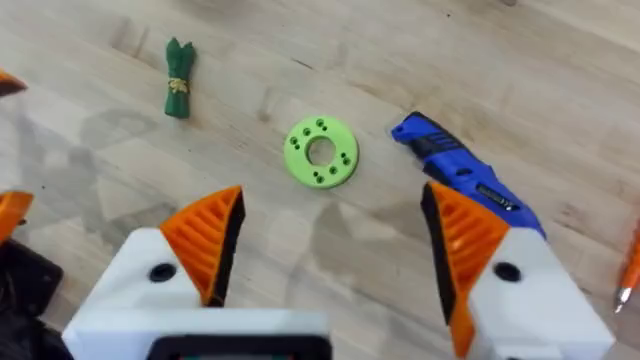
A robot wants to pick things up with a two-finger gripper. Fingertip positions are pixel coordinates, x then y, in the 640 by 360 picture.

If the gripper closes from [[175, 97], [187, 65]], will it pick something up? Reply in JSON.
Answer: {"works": false, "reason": "too_narrow"}

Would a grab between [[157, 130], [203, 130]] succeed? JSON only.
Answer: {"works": false, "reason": "misses"}

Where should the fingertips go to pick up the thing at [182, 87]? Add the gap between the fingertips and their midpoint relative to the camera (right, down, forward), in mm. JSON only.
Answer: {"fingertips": [[166, 81], [196, 82]], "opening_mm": 42, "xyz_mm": [-187, -122, 478]}

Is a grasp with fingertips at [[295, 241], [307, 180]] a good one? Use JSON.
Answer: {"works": false, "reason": "finger_hits_object"}

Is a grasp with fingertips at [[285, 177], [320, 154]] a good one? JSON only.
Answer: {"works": true}

